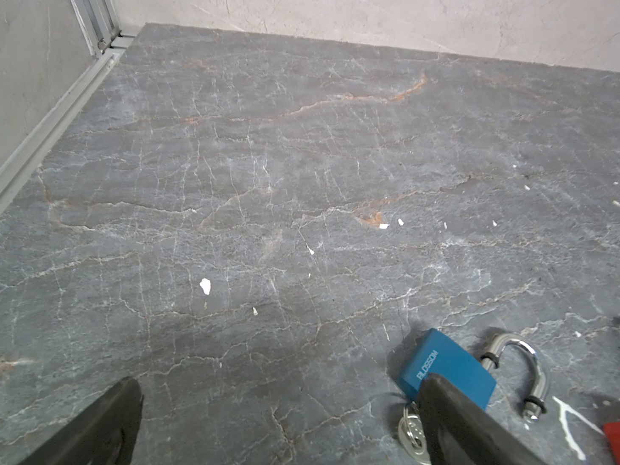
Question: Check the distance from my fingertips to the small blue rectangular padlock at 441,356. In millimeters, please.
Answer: 98

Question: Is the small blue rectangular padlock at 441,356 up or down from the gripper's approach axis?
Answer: down

